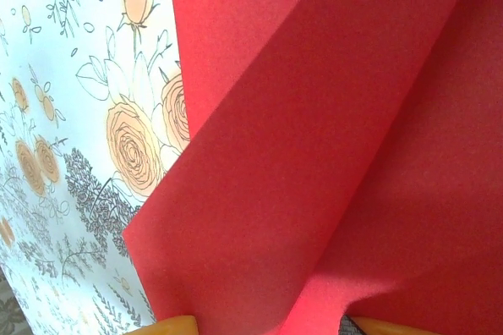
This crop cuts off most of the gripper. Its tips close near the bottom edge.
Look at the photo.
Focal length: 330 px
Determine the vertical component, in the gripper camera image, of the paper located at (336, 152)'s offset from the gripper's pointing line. Up by 0.051 metres
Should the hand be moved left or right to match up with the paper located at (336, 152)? Right
